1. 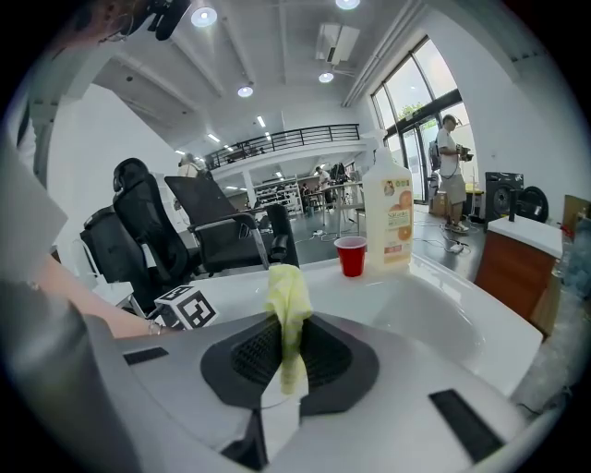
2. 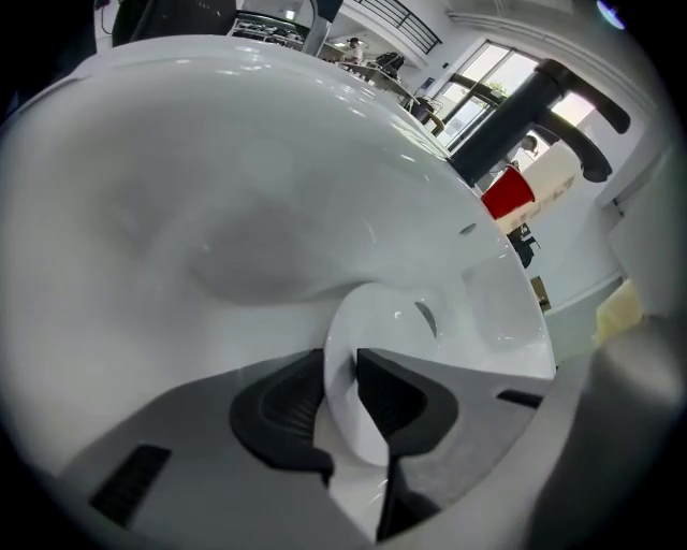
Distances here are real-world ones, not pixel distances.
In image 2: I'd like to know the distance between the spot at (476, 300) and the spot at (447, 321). 11.5 cm
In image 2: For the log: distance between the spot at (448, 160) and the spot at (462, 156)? 1.5 cm
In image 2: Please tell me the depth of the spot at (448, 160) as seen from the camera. 13.1 cm
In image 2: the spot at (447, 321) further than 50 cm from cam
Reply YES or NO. NO
